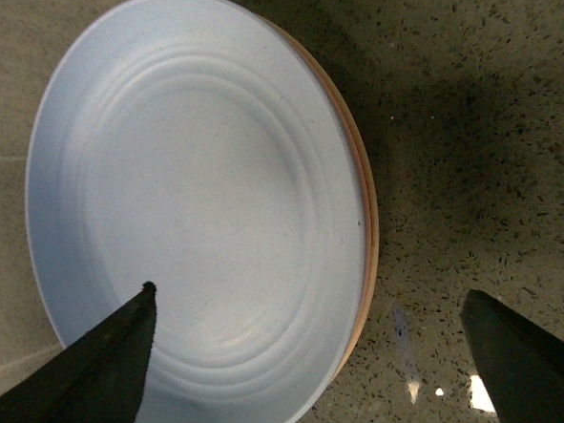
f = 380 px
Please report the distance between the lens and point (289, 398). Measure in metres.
Around 0.163 m.
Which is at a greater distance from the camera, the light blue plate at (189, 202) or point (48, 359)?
Point (48, 359) is more distant.
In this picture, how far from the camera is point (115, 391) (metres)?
Somewhere near 0.078 m.
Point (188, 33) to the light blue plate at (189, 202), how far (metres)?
Somewhere around 0.082 m.
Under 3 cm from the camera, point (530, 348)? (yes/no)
No
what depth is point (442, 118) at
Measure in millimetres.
I'd say 157 mm.
